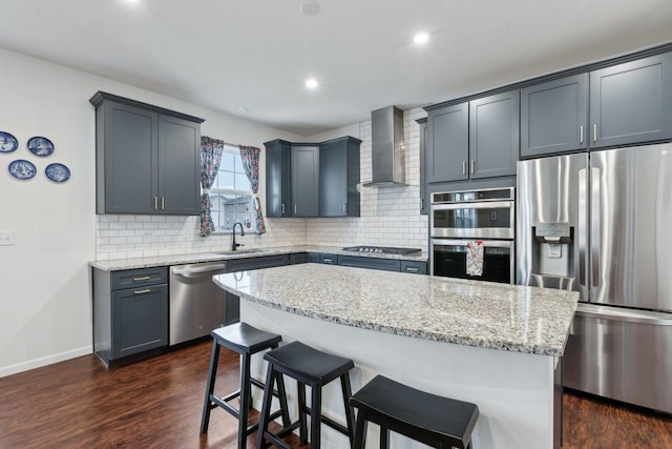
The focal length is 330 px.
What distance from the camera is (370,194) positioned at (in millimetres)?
4723

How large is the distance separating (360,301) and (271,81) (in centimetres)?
268

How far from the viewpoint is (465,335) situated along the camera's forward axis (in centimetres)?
110

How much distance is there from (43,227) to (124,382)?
1.57 meters

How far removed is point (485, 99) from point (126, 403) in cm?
380

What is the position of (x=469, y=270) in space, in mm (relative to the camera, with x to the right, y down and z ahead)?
(1209, 417, 2994)

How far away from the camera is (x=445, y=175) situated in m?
3.30

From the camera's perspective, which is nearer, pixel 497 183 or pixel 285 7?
pixel 285 7

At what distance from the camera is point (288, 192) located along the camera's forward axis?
482 cm

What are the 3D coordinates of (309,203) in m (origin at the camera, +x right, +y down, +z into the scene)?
(-0.39, -0.31, 4.84)

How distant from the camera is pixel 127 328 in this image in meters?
2.98

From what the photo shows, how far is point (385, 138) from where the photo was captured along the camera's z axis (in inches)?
163

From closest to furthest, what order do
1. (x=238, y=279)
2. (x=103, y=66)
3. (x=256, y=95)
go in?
(x=238, y=279)
(x=103, y=66)
(x=256, y=95)

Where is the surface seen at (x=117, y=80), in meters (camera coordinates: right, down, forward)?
(-2.22, -1.46, 3.36)

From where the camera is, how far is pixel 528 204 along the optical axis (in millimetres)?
2732

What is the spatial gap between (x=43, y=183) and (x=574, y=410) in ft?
15.2

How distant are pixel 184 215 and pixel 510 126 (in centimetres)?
338

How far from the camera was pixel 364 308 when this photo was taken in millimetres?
1445

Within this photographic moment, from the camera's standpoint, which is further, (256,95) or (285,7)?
(256,95)

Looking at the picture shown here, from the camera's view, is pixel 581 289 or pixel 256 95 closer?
pixel 581 289

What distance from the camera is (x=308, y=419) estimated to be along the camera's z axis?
6.13 feet

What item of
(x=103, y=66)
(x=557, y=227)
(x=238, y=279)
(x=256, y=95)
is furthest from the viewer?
(x=256, y=95)

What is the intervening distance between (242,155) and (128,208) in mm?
1746
